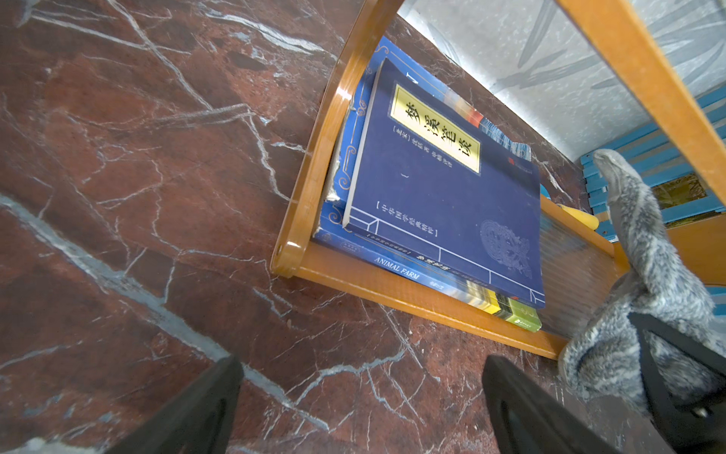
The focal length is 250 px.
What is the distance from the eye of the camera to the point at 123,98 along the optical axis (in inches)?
5.78

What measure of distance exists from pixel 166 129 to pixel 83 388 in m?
0.126

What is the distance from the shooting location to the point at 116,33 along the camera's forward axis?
157 millimetres

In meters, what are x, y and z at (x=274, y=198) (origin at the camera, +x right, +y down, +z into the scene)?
(-0.058, -0.018, 0.172)

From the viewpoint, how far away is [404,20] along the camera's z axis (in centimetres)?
36.4

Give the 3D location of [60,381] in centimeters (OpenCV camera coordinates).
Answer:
(-11.9, 5.8, 10.0)

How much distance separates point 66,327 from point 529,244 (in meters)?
0.292

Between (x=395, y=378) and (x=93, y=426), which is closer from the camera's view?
(x=93, y=426)

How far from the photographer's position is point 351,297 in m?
0.174

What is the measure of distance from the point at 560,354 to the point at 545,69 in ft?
1.352

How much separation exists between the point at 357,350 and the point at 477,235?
114 mm

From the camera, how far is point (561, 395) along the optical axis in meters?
0.250

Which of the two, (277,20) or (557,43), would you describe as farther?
(557,43)

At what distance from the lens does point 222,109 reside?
0.175m

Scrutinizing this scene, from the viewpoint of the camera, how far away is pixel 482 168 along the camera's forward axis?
0.214 meters

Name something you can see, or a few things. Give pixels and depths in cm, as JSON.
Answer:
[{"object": "grey fluffy cloth", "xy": [644, 275], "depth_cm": 18.5}]

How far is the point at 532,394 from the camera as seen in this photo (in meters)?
0.070

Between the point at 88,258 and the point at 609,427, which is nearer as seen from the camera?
the point at 88,258
